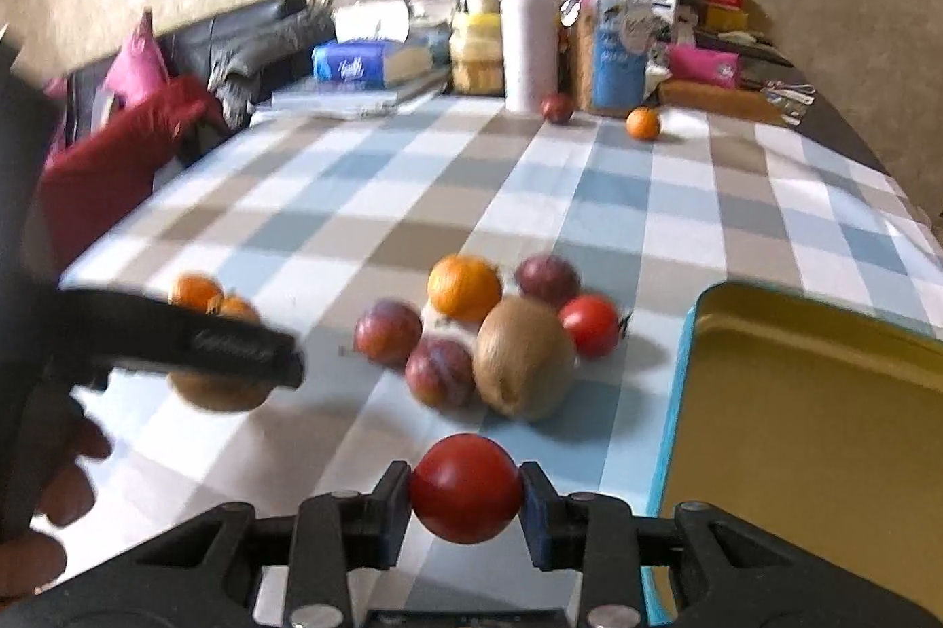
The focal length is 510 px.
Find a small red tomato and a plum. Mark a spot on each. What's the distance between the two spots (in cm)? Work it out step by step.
Small red tomato: pixel (592, 322), depth ~ 26.4 cm
Plum: pixel (388, 331), depth ~ 26.9 cm
Difference across the image ~ 10.8 cm
Depth difference = 26.9 - 26.4 = 0.5 cm
Total distance = sqrt(difference across the image**2 + depth difference**2) = sqrt(10.8**2 + 0.5**2) = 10.8 cm
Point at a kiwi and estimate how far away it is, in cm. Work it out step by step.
Location: (524, 356)
Opposite edges: (514, 418), (534, 300)
Size in the image = sqrt((534 - 514)**2 + (418 - 300)**2) = 120 px
True size ~ 5.7 cm
Depth = focal length * true size / size in the image = 510 * 5.7 / 120 = 24.2 cm
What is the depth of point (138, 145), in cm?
56.1
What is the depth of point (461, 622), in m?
0.057
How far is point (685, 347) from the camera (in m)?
0.237
